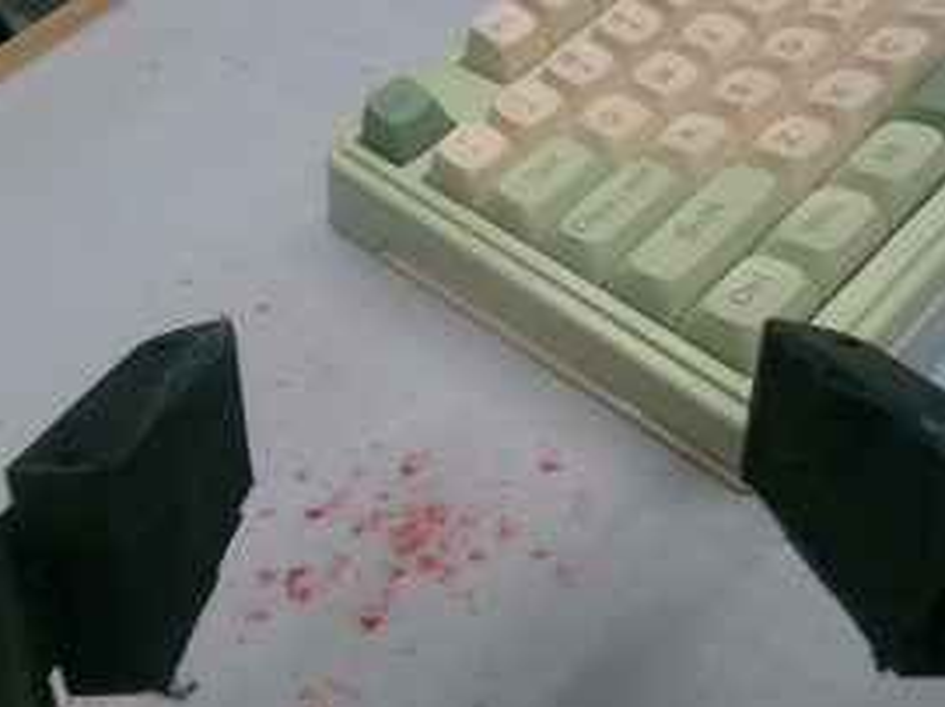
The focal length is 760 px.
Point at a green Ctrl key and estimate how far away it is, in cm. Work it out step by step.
Pixel: (404, 120)
Edge pixels: (374, 148), (428, 94)
Span in the image = sqrt((428 - 374)^2 + (148 - 94)^2) = 76 px
True span: about 1.9 cm
Distance = focal length * true span / span in the image = 760 * 1.9 / 76 = 19.0 cm
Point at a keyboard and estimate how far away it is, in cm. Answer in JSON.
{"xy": [656, 173], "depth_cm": 16.6}
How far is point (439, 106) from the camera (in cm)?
19.3
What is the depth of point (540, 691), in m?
0.140
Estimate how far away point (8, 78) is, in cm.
34.7
